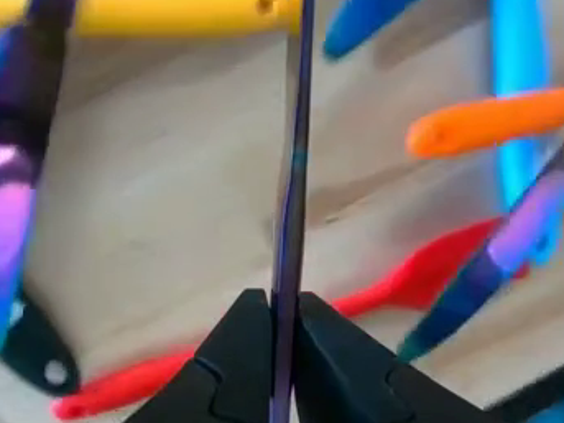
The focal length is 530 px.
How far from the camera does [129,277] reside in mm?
196

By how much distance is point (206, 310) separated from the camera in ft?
0.693

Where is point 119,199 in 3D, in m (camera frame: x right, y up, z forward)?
(-0.058, 0.004, 0.186)

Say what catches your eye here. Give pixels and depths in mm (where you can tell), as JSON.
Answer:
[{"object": "yellow spatula", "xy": [25, 9], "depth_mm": 142}, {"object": "thin purple utensil", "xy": [298, 120]}]

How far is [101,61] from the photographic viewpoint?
170 mm

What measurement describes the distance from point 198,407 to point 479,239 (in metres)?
0.194

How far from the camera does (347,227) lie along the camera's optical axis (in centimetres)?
22.0

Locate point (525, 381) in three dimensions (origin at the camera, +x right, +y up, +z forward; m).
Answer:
(0.123, -0.086, 0.282)

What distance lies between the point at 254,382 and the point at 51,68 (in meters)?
0.120

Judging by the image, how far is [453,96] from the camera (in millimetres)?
216

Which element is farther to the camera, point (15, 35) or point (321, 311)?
point (15, 35)

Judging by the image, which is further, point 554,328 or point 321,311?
point 554,328

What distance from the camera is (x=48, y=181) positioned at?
6.93 inches

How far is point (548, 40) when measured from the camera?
22.1 cm

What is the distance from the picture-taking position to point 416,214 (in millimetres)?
228

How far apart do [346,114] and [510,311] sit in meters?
0.132

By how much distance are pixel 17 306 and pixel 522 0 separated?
0.206 meters

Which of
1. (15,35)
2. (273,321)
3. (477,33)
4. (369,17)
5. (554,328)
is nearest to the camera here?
(273,321)
